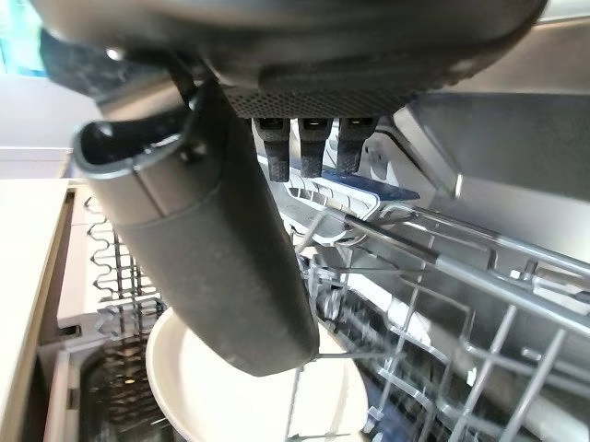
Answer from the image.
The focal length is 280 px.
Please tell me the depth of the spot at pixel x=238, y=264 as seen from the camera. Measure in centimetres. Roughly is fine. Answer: 6 cm from the camera.
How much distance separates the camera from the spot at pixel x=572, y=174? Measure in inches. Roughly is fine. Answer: It's 6 in away.
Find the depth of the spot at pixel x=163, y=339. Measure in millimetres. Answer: 256 mm, roughly.
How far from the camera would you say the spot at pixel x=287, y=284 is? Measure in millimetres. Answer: Around 71 mm.
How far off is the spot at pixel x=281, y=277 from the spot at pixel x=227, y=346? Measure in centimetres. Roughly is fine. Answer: Roughly 3 cm.
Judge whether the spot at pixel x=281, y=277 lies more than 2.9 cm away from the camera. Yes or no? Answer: Yes.
